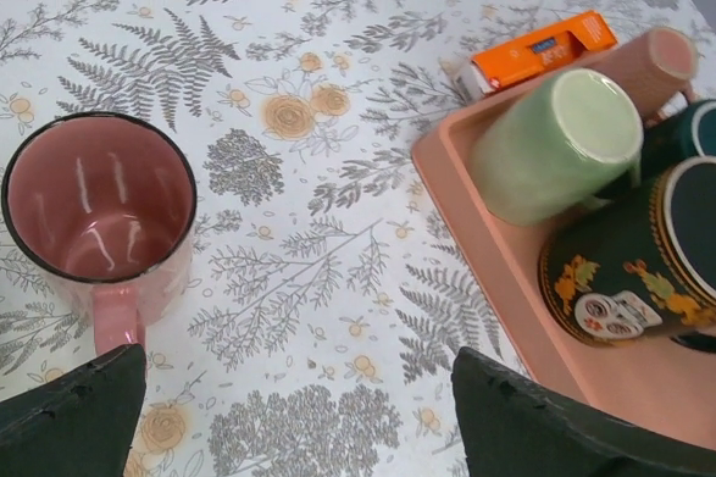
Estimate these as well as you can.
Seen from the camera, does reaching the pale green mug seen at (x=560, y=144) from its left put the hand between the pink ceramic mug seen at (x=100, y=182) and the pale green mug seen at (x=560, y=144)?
yes

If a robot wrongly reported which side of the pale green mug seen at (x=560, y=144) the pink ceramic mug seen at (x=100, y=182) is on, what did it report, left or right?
right

